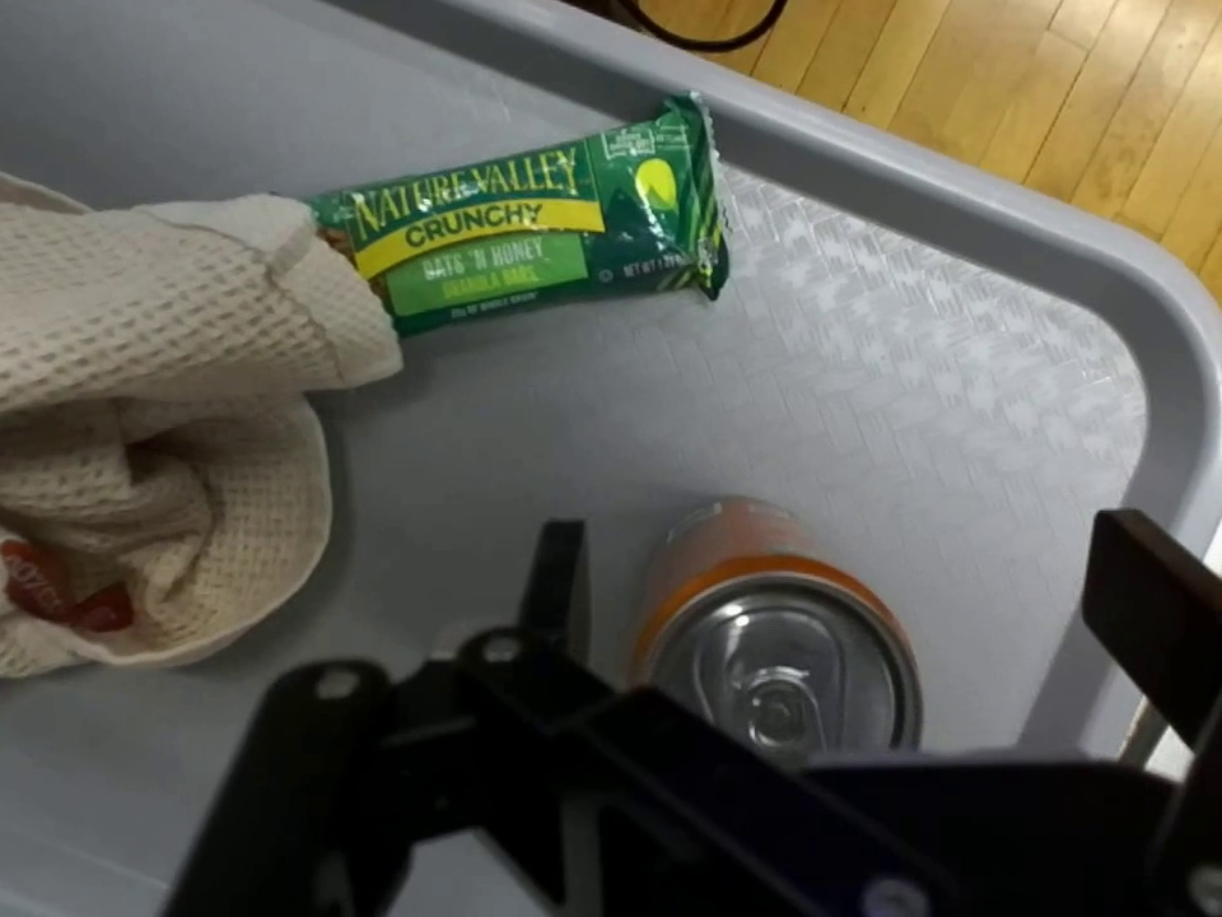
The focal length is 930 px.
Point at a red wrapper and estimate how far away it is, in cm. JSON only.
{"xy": [36, 582], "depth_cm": 21.4}
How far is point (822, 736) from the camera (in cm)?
17.1
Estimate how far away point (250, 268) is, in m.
0.218
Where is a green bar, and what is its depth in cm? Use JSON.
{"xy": [528, 222], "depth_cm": 24.5}
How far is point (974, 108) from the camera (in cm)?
109.1
